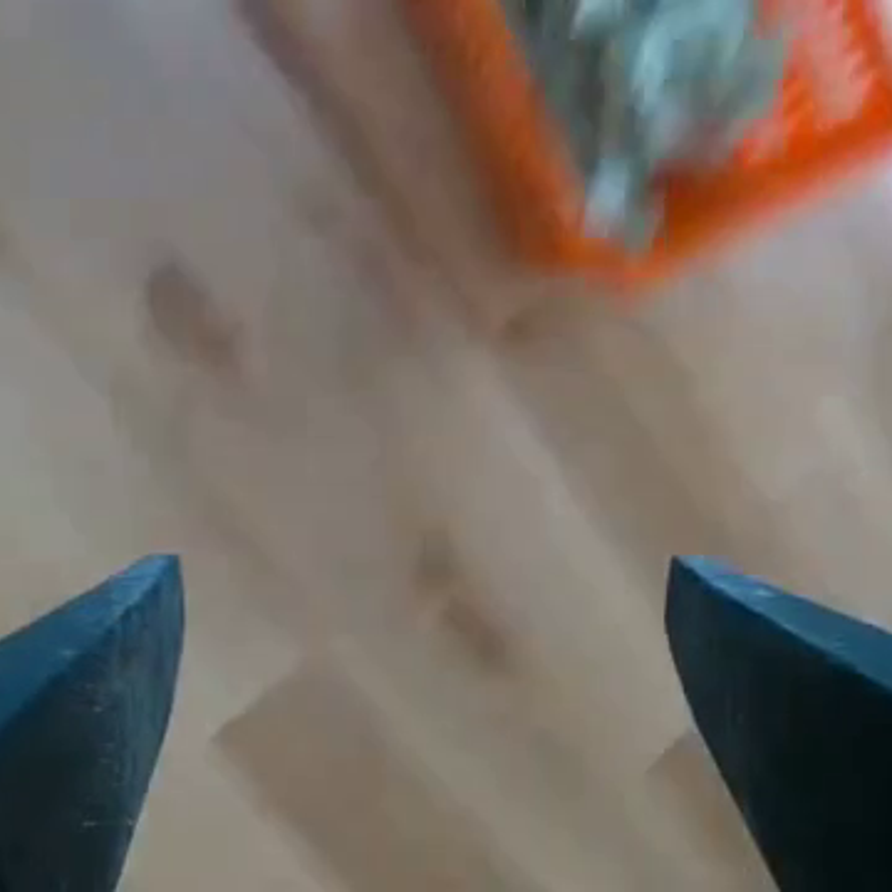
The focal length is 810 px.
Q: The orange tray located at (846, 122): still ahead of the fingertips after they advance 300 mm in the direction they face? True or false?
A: False
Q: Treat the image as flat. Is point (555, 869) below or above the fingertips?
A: Below
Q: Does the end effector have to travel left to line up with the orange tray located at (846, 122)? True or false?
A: False
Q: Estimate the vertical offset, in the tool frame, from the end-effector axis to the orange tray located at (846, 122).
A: 62 mm up
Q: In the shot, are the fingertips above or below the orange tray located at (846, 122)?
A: Below
